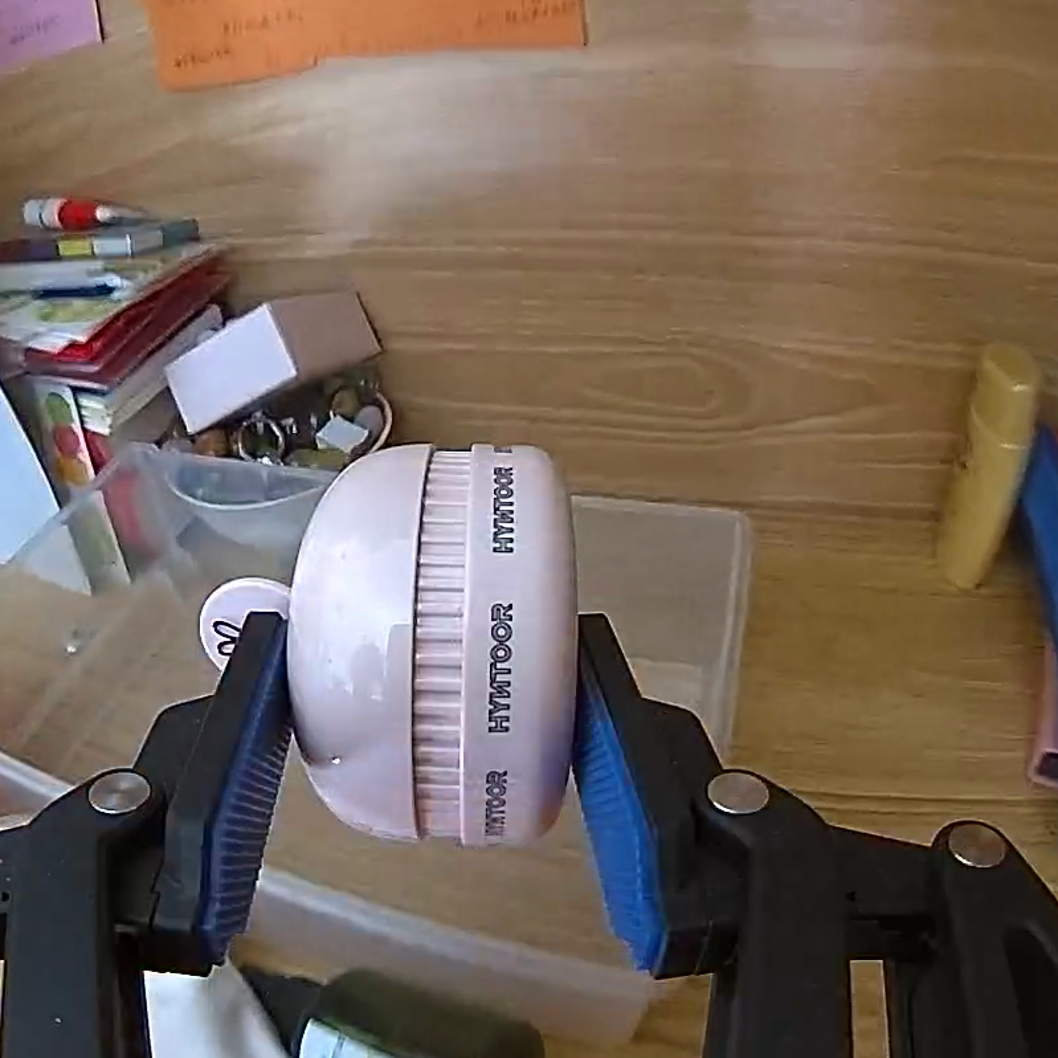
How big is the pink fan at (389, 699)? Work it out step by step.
True span ≈ 5.3 cm
Opposite edges: (389, 450), (389, 836)
Span in the image = 836 − 450 = 386 px
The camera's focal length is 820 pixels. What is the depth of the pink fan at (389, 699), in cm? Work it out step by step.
Distance from the camera = focal length × true span ÷ span in the image = 820 × 5.3 ÷ 386 = 11.3 cm
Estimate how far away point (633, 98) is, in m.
0.294
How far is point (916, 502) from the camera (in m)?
0.332
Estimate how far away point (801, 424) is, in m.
0.338
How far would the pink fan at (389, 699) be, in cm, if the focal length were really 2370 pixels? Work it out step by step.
Distance from the camera = focal length × true span ÷ span in the image = 2370 × 5.3 ÷ 386 = 32.5 cm
